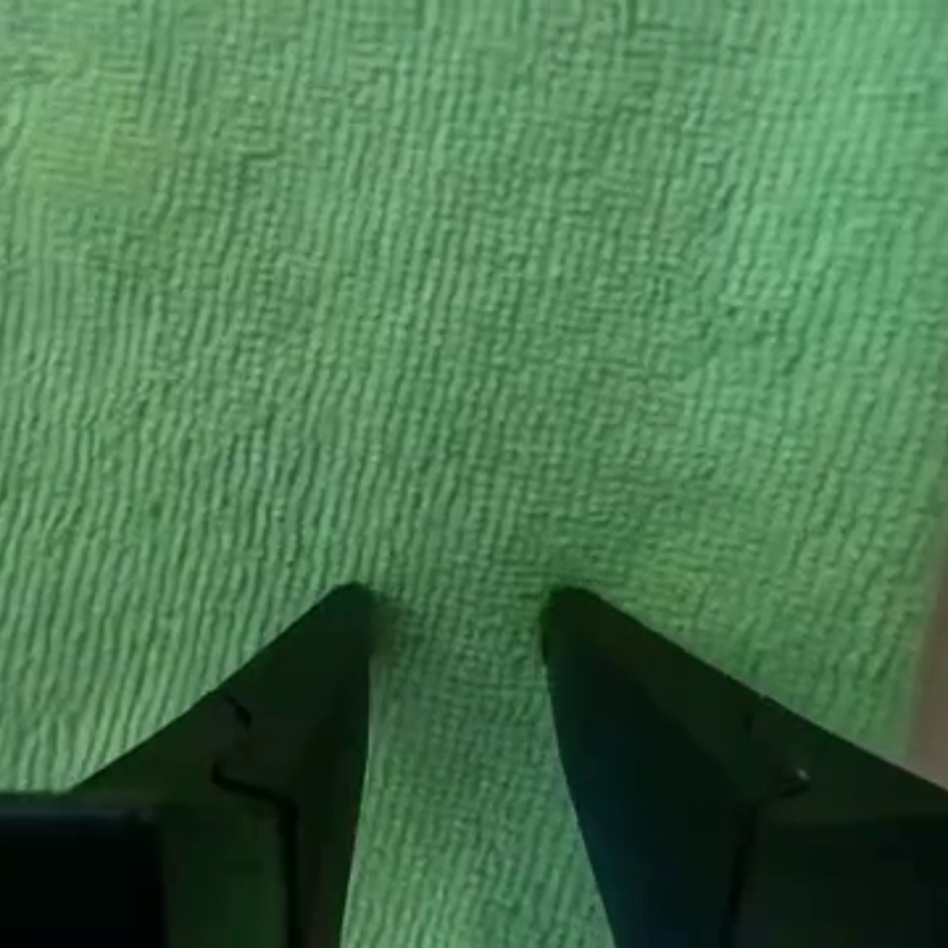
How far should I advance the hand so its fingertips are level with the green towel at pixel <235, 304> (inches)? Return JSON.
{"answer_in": 0.2}
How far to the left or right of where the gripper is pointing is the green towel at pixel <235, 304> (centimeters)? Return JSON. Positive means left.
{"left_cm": 2.9}
